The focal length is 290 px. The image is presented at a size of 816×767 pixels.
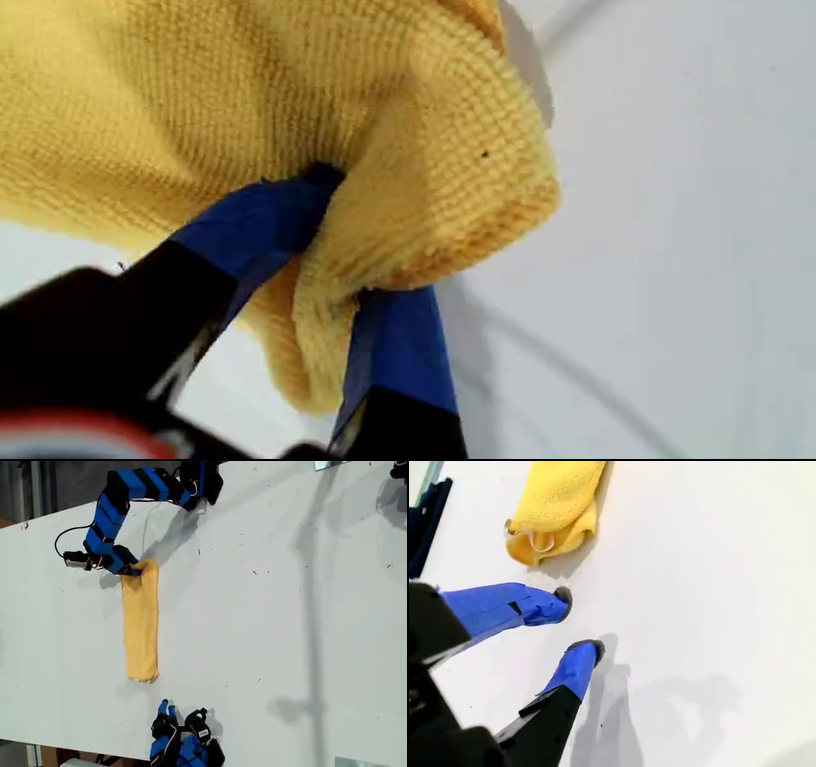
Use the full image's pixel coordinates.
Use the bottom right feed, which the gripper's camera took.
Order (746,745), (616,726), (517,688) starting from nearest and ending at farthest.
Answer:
(746,745)
(616,726)
(517,688)

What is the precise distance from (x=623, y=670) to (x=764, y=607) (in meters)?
0.08

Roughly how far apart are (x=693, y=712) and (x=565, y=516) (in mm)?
153

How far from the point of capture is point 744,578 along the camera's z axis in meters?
0.13

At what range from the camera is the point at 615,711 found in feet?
0.54

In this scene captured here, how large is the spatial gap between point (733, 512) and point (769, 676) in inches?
3.18

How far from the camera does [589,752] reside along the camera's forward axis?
16.9cm

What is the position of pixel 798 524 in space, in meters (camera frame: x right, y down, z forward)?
(0.079, -0.038, 0.123)

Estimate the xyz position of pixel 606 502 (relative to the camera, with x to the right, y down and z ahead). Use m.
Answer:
(-0.006, -0.082, 0.212)

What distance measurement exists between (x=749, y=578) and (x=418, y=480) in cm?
134.2

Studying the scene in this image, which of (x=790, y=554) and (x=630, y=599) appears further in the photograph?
(x=630, y=599)

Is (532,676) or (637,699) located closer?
(637,699)

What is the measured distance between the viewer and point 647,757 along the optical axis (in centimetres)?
14.4

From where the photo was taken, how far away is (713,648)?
135mm

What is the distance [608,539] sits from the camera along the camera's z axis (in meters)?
0.20

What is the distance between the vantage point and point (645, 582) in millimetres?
170

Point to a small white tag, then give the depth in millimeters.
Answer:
(541, 541), 221 millimeters

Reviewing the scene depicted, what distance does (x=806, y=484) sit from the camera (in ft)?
0.41
